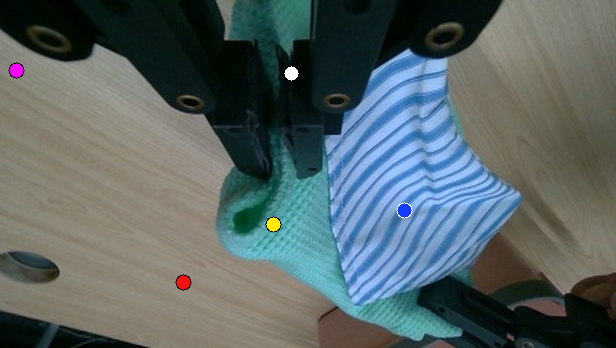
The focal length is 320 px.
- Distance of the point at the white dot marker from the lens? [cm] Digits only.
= 7.3
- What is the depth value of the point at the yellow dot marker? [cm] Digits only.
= 9.3
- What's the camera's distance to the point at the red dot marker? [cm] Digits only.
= 33.1
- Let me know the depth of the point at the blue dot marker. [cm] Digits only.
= 15.1
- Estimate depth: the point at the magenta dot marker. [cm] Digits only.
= 18.8
